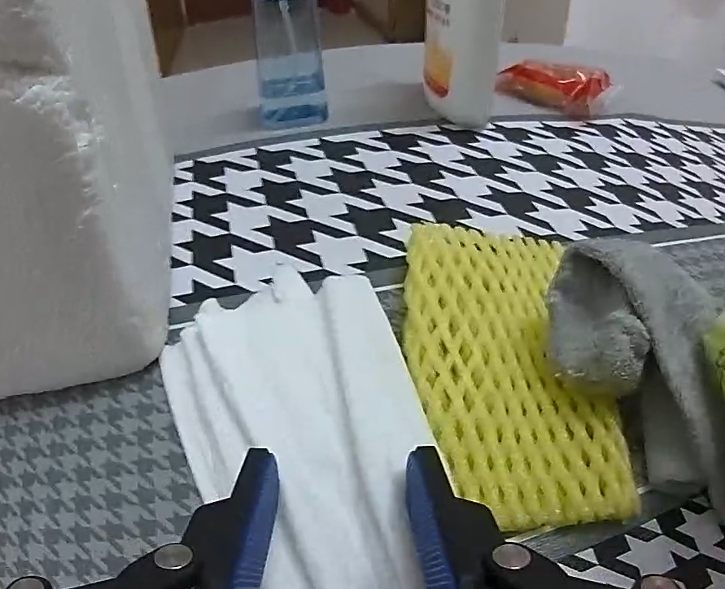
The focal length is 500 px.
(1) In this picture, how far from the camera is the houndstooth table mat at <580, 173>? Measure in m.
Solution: ~0.257 metres
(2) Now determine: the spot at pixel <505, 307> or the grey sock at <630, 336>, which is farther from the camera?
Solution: the spot at pixel <505, 307>
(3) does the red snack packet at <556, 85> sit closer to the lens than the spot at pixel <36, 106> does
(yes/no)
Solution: no
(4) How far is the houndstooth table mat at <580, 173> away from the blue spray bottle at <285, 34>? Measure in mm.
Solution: ~181 millimetres
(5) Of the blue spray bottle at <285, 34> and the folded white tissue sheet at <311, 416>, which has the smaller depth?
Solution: the folded white tissue sheet
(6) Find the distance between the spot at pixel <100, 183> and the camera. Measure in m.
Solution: ~0.116 metres
